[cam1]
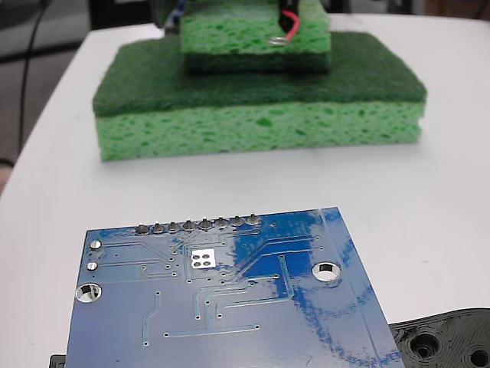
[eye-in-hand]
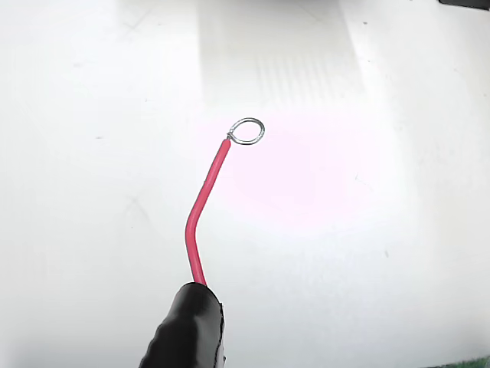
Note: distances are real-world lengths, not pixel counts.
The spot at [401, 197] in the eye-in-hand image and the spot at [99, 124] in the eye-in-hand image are 165 millimetres apart.
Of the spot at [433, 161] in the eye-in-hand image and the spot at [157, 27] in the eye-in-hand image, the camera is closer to the spot at [433, 161] in the eye-in-hand image.
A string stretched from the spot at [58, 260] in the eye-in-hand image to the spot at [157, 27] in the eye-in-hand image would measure 155 millimetres.
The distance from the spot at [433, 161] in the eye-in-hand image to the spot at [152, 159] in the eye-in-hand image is 146 millimetres.
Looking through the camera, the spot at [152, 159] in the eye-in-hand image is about 266 millimetres away.
